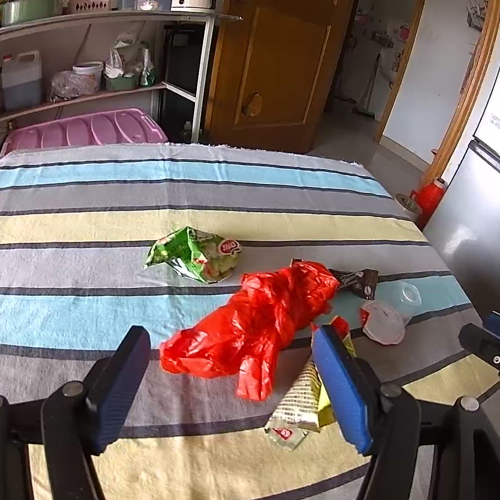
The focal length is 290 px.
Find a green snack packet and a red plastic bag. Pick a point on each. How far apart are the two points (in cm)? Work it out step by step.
Green snack packet: at (206, 257), depth ≈ 19.7 cm
Red plastic bag: at (243, 335), depth ≈ 15.7 cm
Difference across the image ≈ 4.8 cm
Depth difference = 19.7 - 15.7 = 4.0 cm
Total distance = √(difference across the image² + depth difference²) = √(4.8² + 4.0²) = 6.2 cm
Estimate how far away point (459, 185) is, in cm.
64.5
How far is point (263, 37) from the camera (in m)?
0.996
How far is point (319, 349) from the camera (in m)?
0.107
